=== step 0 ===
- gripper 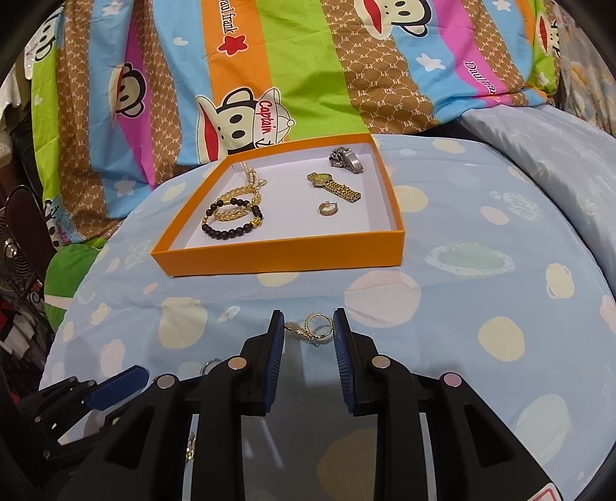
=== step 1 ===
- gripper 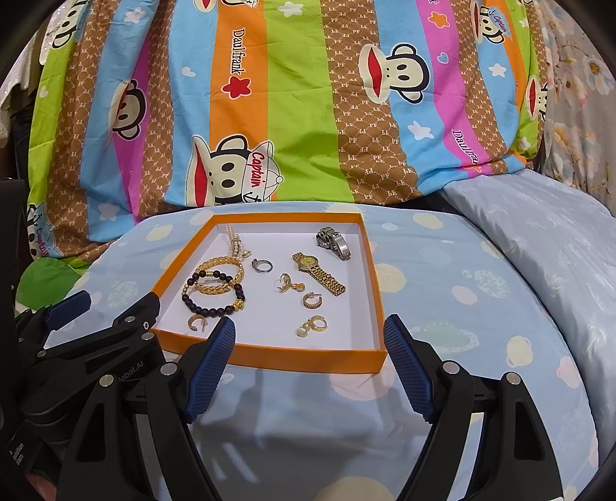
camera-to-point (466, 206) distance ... 0.35 m
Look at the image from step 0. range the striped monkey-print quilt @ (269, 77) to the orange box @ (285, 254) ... 0.44 m
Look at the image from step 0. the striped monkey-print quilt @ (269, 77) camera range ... 0.38 m
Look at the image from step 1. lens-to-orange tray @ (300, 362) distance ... 0.16 m
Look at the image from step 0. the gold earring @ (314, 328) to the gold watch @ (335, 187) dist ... 0.16 m
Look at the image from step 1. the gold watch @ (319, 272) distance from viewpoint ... 0.25 m
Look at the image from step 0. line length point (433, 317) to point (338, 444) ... 0.09 m
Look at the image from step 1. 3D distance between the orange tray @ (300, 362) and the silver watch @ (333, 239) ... 0.16 m
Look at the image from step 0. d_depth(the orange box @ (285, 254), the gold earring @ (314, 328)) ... 0.02 m
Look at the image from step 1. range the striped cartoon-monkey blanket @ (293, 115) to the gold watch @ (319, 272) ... 0.38 m
